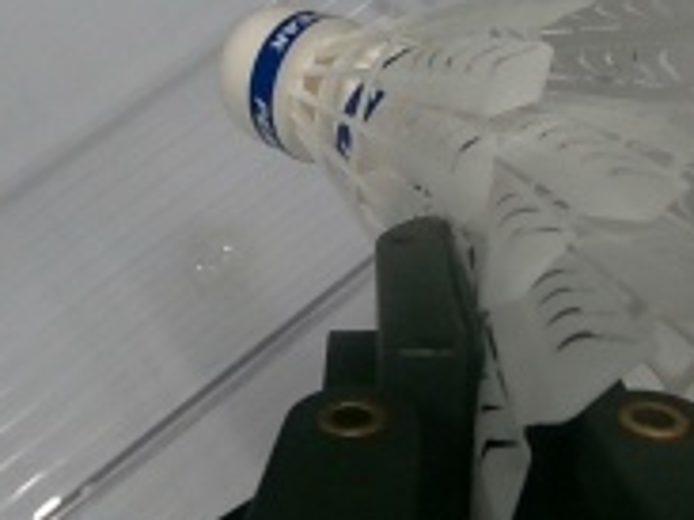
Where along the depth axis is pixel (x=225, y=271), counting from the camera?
~25.1 cm
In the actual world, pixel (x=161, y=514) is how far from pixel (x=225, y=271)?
~7.2 cm
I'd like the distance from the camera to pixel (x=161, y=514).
~21.8 cm
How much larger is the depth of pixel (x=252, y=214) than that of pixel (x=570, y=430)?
~18.3 cm
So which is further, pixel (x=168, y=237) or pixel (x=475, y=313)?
Pixel (x=168, y=237)
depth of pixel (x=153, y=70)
~30.0 cm
